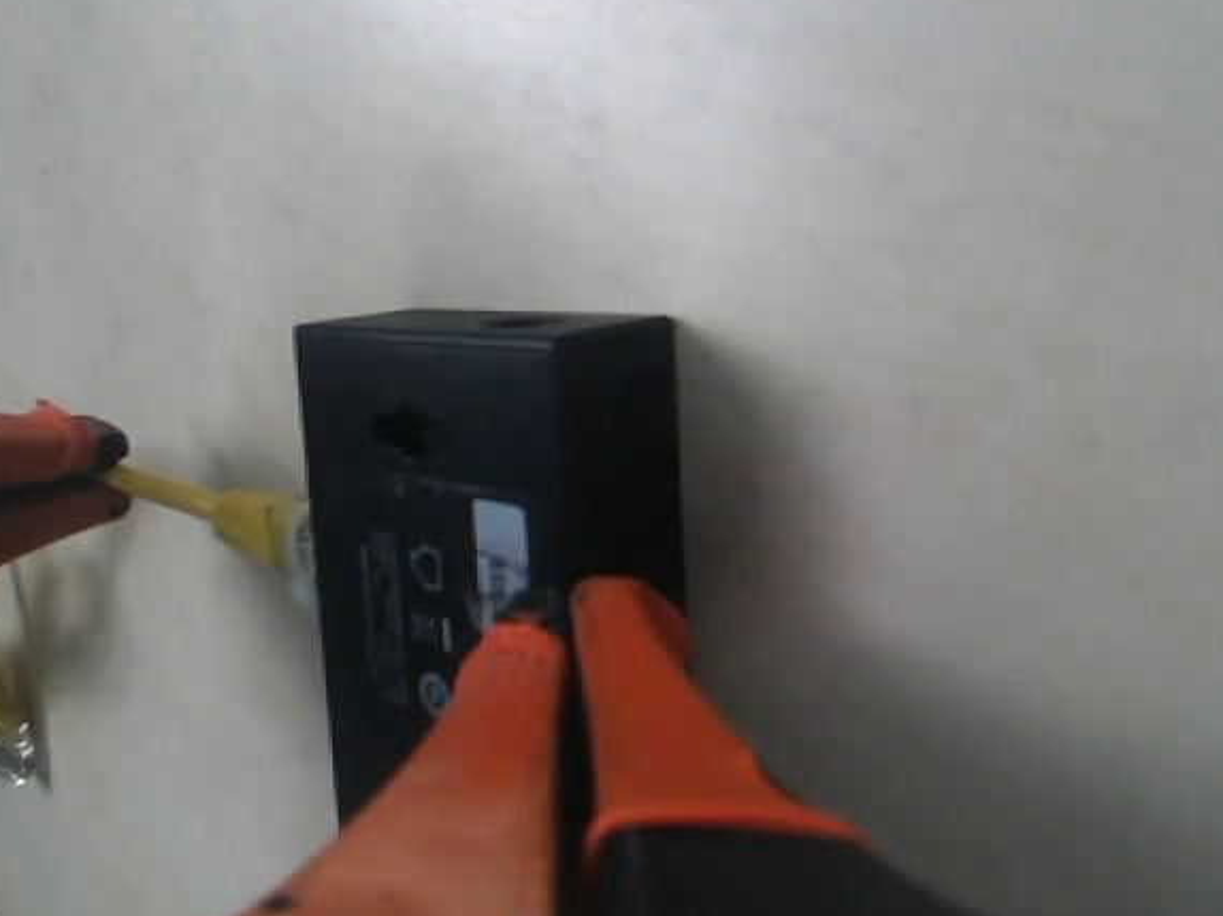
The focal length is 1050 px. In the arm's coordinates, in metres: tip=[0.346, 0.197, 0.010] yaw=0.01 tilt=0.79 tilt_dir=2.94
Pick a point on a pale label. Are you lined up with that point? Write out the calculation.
Pale label: at (497, 546)
Spot straight below the gripper: (691, 631)
Offset right in the image ≈ -0.007 m
Offset up in the image ≈ 0.016 m
Image right, in the arm's axes = (cos(yaw), sin(yaw)) = (cos(0.01), sin(0.01)) = (1.000, 0.010)
Image up, in the arm's axes = (-sin(yaw), cos(yaw)) = (-0.010, 1.000)
Move = offset right × image right + offset up × image up = -0.007 × (1.000, 0.010) + 0.016 × (-0.010, 1.000) = (-0.007, 0.016) m
Goal = tip + move = (0.346, 0.197) + (-0.007, 0.016) = (0.339, 0.213) m
Distance to move = √((-0.007)² + 0.016²) = 0.017 m
Lined up (within 0.02 m)? 0.017 < 0.02, so yes
